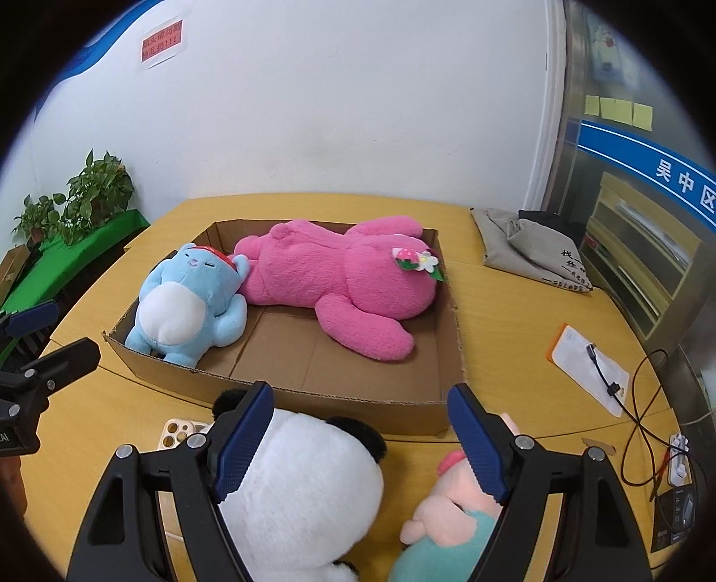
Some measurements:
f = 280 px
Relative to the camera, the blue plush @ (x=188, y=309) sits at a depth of 28.9 centimeters.
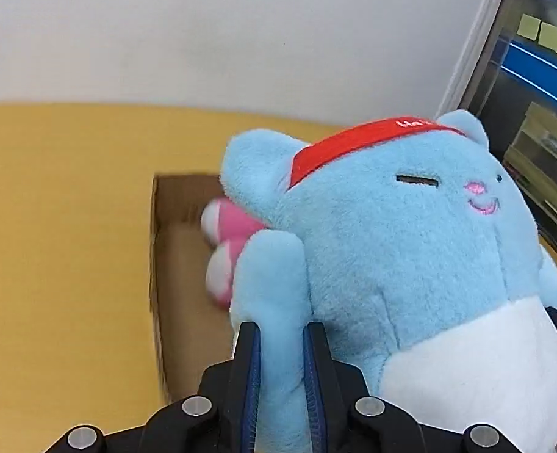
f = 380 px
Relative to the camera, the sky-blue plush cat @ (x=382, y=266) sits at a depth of 10.8 centimeters.
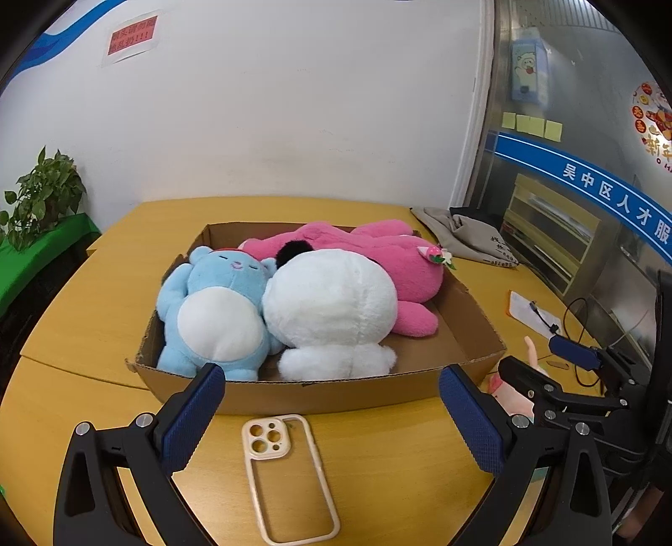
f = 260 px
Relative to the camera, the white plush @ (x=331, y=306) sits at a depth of 25.1 centimeters.
